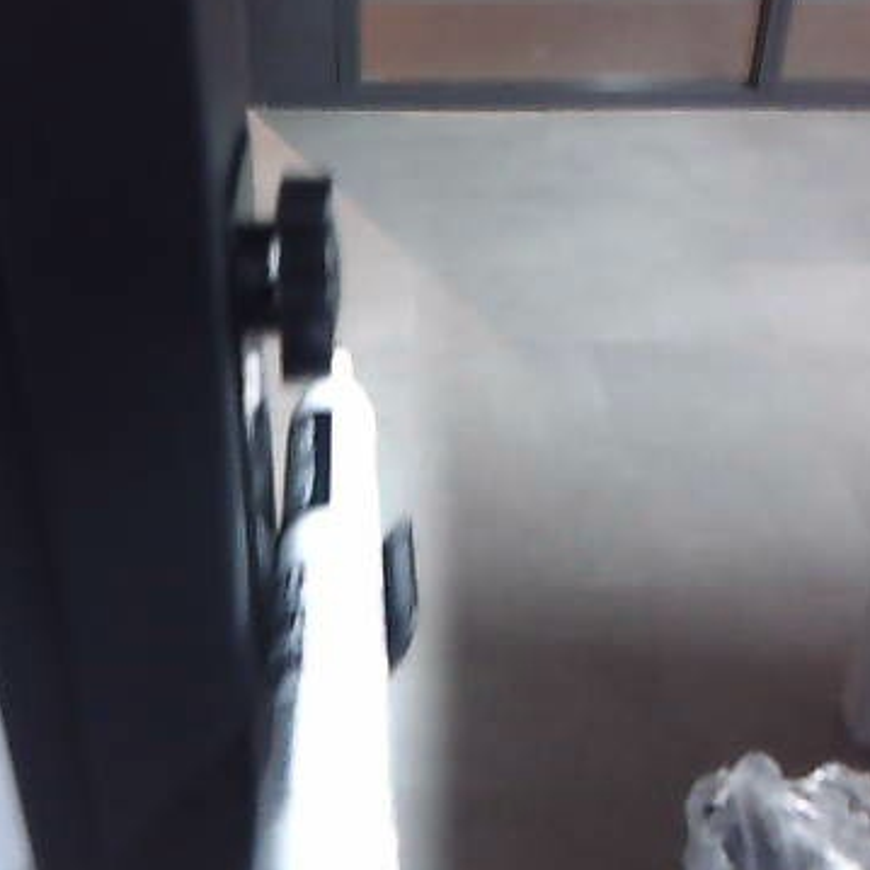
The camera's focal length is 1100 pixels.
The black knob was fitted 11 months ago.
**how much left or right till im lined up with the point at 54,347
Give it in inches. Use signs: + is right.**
-0.8

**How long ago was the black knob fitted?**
11 months ago

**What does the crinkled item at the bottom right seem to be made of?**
It seems to be made of clear or silvery plastic film.

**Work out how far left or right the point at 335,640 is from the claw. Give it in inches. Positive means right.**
+0.2

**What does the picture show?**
A blurry close view of a dark vertical part with a black knob and a long white object beside it, above a greyish surface with something crinkled and shiny in the bottom right corner.

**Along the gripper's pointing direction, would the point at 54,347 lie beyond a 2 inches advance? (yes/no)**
No.

